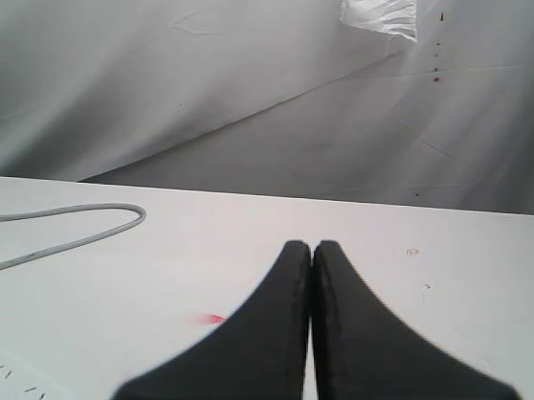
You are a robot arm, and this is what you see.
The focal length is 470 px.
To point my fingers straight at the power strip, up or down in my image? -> down
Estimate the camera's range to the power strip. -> 33.6 cm
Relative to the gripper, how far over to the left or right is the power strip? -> left: 19.6 cm
